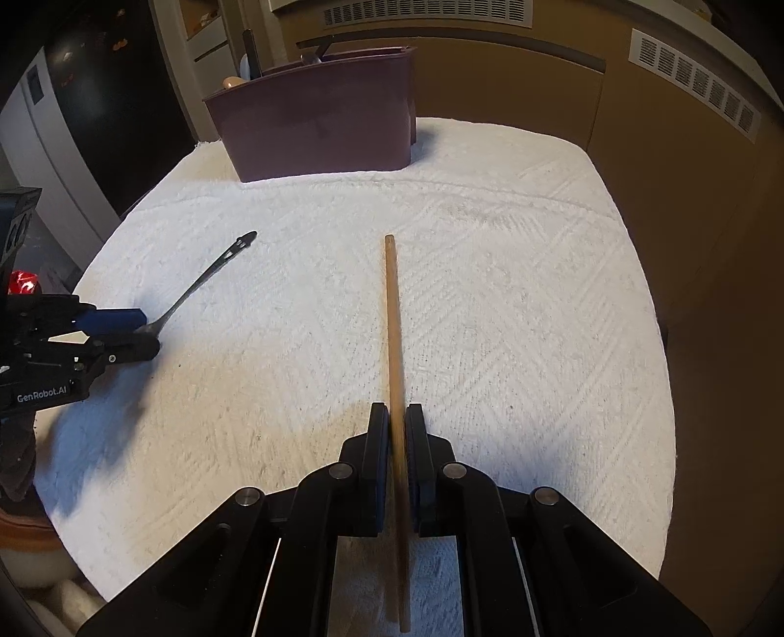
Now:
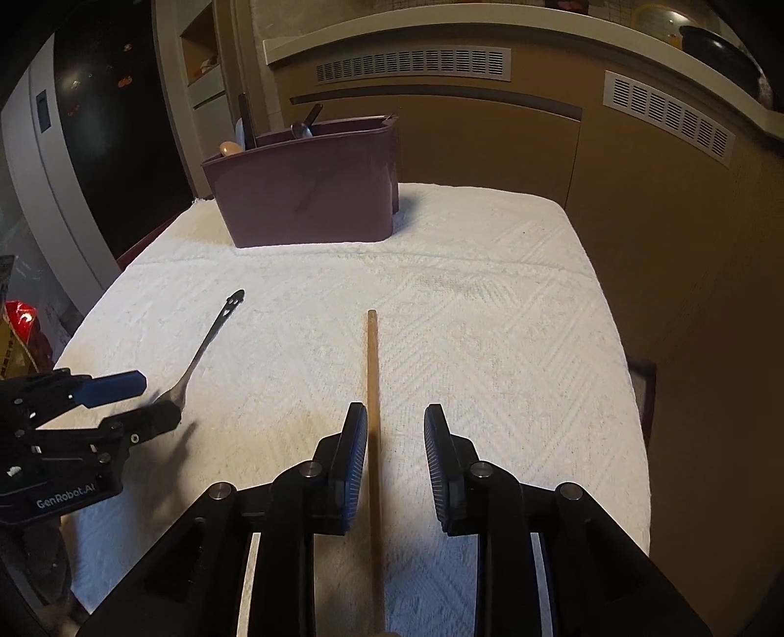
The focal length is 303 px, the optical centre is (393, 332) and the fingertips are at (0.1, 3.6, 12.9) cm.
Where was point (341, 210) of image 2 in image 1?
[355, 138]
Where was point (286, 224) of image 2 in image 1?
[295, 155]
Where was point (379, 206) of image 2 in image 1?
[395, 133]
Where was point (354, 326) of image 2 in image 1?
[370, 253]
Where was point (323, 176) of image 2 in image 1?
[336, 103]
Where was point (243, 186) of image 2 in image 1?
[249, 118]
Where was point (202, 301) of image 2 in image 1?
[204, 237]
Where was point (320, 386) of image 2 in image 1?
[333, 316]
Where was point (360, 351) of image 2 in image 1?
[377, 279]
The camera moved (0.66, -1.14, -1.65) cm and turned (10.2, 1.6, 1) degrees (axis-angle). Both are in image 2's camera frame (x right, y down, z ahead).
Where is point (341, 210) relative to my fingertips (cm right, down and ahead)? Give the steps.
In image 1: (355, 138)
Lens distortion: too large to triangulate
Depth ≈ 25.1 cm
Right of the camera ≈ -4.6 cm
Down from the camera ≈ -10.8 cm
From the fingertips = (right, down, depth) − fingertips = (-4.6, -10.8, 25.1) − (0.1, 3.6, 12.9) = (-4.7, -14.4, 12.2) cm
If I closed now, would that point be between the fingertips? no
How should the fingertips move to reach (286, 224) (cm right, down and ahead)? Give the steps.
In image 1: (295, 155)
Lens distortion: too large to triangulate
Depth ≈ 26.6 cm
Right of the camera ≈ -10.4 cm
Down from the camera ≈ -10.4 cm
From the fingertips = (right, down, depth) − fingertips = (-10.4, -10.4, 26.6) − (0.1, 3.6, 12.9) = (-10.5, -14.0, 13.7) cm
If I closed now, would that point be between the fingertips? no
